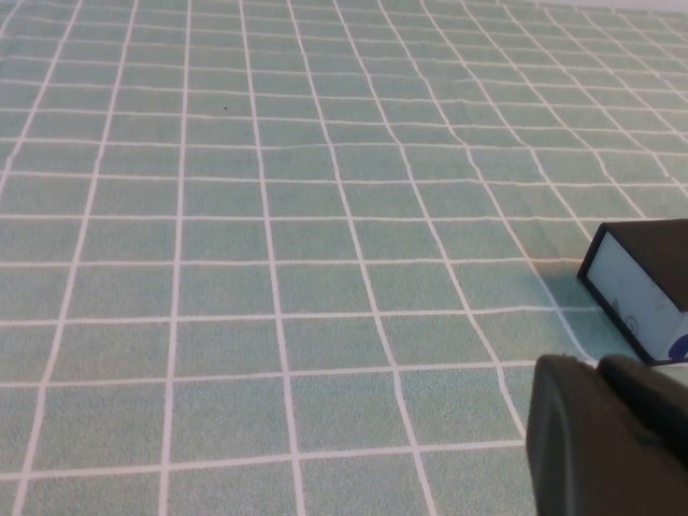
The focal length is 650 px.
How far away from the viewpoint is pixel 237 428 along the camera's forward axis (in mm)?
257

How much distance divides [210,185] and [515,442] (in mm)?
227

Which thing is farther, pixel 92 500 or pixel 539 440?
pixel 92 500

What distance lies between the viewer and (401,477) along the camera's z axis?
24.7 centimetres

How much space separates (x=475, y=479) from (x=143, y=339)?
0.152 m

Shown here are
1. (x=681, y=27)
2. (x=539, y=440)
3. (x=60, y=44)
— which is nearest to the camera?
(x=539, y=440)

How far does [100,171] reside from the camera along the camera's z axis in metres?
0.387

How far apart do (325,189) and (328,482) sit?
0.201m

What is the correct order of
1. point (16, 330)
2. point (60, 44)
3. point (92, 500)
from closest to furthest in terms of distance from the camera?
point (92, 500) → point (16, 330) → point (60, 44)

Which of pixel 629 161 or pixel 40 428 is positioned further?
pixel 629 161

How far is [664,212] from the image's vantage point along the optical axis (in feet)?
1.370

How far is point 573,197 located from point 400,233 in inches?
5.06

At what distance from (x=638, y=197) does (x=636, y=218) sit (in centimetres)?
2.7

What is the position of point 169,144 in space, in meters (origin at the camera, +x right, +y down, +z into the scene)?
(-0.110, -0.079, 0.419)

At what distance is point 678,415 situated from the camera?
0.297 feet

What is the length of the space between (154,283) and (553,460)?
0.825ft

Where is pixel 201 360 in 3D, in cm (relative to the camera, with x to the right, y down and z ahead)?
(-6.0, 4.1, 28.2)

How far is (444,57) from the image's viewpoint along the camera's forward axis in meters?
0.584

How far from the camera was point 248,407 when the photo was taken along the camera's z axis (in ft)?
0.869

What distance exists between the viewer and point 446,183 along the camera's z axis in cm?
41.8

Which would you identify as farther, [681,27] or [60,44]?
[681,27]

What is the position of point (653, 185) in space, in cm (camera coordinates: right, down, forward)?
(21.2, -5.6, 44.3)

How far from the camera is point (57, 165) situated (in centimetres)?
38.7
